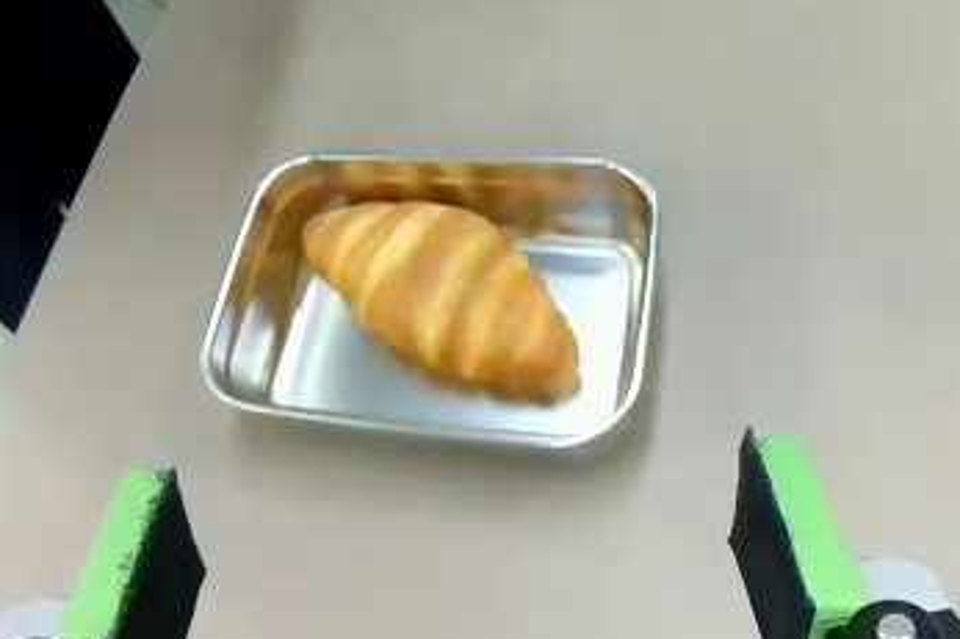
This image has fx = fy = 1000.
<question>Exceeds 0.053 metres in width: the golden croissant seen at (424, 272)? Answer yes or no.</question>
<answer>yes</answer>
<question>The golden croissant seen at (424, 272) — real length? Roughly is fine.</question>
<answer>0.12 metres</answer>
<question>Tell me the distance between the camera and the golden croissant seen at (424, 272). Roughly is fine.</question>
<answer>0.42 metres</answer>
